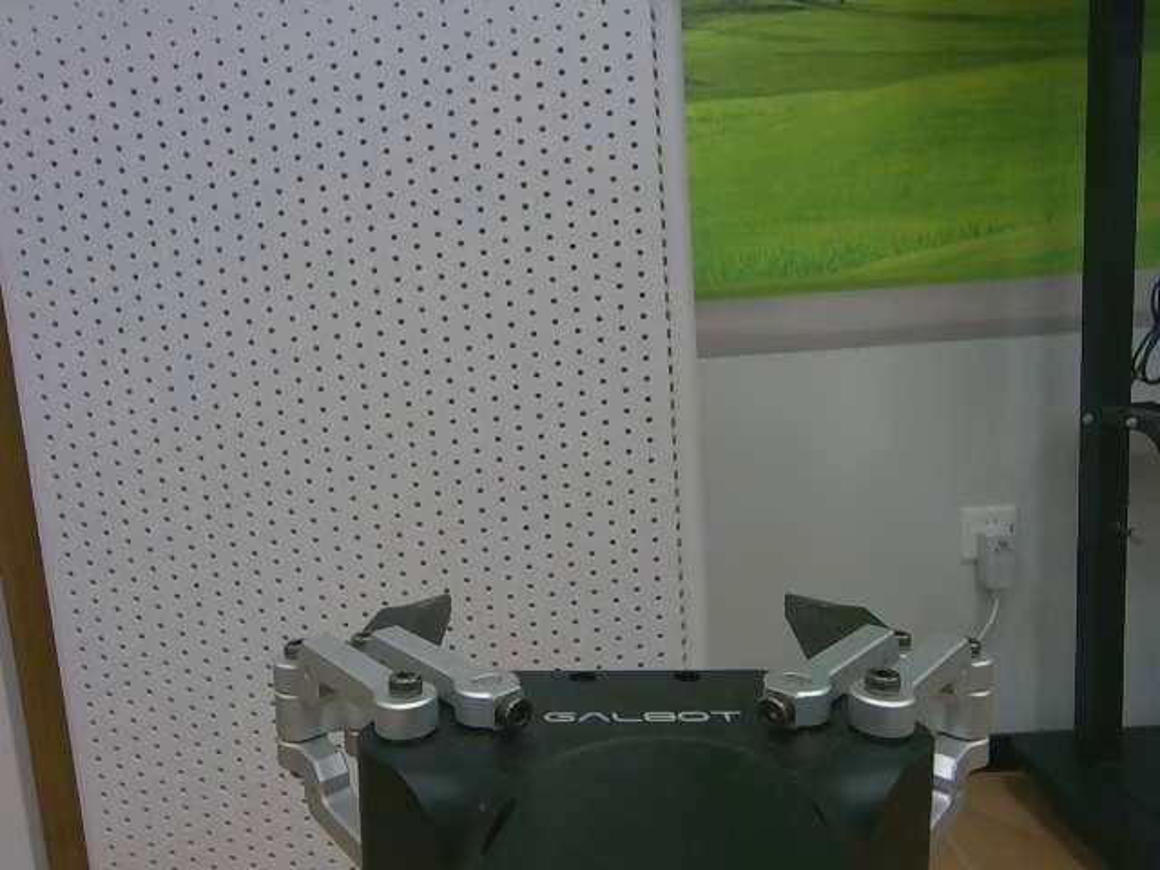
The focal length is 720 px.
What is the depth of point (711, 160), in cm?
103.5
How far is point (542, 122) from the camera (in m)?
0.536
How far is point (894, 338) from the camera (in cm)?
106.2
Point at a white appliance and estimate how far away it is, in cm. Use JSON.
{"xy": [347, 363], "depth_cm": 55.9}
